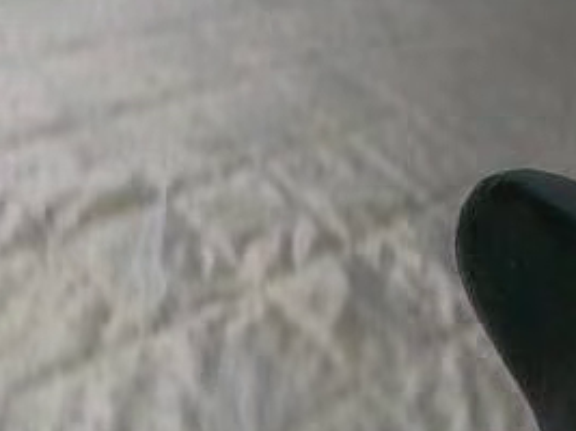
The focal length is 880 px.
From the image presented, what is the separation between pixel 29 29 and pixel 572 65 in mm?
597

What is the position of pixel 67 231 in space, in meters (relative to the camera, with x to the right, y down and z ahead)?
(-0.146, 0.011, 0.572)

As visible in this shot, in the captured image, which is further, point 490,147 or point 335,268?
point 490,147

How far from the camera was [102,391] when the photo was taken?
1.616 feet

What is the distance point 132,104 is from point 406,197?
0.230 meters

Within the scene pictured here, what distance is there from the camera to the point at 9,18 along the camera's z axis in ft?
2.397

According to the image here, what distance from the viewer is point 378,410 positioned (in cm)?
54.9

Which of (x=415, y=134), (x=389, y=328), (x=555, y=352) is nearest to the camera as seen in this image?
(x=555, y=352)

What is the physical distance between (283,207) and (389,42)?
12.59 inches

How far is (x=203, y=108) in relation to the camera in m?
0.722

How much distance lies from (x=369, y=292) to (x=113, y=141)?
218mm

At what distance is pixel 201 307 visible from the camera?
564mm

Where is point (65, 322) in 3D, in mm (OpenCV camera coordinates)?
(-133, 65, 519)

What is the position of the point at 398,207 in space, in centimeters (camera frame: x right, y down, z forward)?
(8.3, -0.7, 70.7)

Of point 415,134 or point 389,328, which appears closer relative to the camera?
point 389,328

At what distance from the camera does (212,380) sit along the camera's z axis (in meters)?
0.525

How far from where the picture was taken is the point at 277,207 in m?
0.660

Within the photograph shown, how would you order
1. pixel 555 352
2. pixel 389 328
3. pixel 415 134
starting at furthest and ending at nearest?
pixel 415 134, pixel 389 328, pixel 555 352

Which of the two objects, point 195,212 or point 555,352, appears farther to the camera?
point 195,212

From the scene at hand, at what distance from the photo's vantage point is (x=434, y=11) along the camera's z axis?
3.296 feet

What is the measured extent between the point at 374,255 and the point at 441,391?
11.6cm

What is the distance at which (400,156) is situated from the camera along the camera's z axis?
30.08 inches

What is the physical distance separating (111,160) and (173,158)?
0.051m
